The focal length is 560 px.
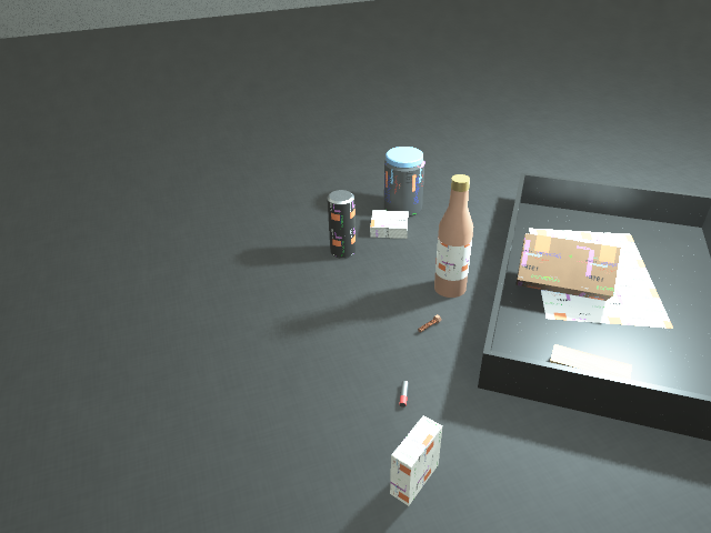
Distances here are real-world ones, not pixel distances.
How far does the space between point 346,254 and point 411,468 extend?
1.807ft

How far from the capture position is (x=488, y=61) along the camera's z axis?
7.212ft

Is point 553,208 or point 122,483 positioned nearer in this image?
point 122,483

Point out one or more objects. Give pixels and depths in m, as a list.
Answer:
- jar (403, 180): 1.209 m
- box (416, 460): 0.665 m

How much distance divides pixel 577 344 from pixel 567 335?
0.02 meters

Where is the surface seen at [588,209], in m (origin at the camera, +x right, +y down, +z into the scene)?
(0.525, -0.129, 1.261)

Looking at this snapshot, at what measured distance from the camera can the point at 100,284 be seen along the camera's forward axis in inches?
43.03

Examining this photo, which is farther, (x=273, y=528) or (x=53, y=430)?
(x=53, y=430)

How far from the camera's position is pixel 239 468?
75.8 centimetres

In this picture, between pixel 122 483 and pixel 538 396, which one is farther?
pixel 538 396

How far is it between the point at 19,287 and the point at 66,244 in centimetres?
14.9

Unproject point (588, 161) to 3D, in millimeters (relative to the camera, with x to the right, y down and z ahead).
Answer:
(615, -277, 1477)

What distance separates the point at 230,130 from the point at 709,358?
4.471 ft

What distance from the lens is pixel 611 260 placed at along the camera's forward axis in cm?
96.7

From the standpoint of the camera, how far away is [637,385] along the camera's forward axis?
761 mm

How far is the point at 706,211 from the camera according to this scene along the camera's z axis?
118.1cm

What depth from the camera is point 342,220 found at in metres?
1.09

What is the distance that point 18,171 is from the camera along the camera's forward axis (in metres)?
1.50
